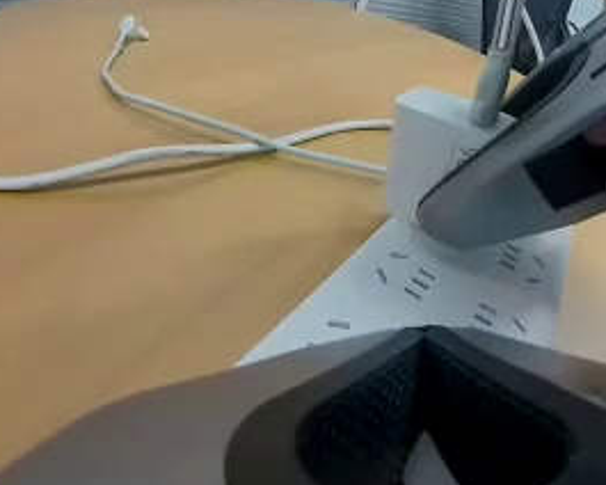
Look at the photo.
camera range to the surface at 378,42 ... 17.7 inches
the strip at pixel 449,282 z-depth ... 5.5 inches
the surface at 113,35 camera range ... 13.6 inches
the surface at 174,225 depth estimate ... 6.7 inches
